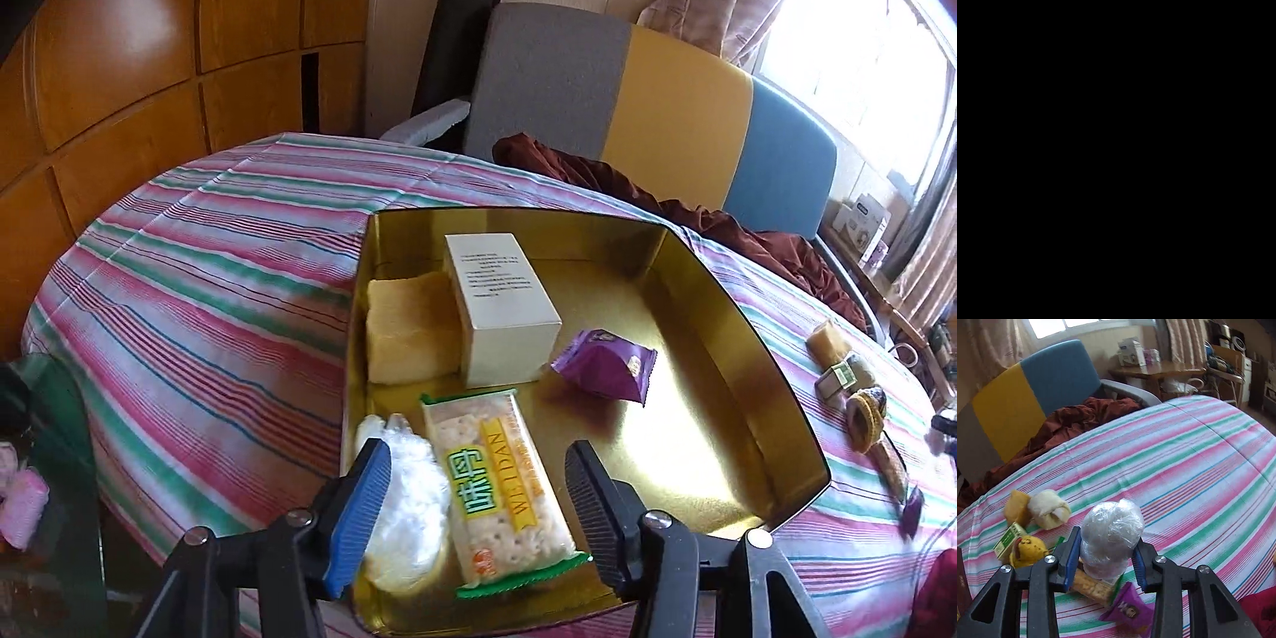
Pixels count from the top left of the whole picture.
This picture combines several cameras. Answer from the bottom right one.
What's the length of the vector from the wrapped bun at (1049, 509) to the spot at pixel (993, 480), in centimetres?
31.5
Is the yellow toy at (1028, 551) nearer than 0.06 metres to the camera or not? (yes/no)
no
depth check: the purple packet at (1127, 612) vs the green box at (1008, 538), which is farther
green box
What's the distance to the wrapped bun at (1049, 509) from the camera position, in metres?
0.189
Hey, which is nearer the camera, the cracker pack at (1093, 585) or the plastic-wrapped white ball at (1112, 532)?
plastic-wrapped white ball
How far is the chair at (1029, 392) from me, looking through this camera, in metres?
0.633
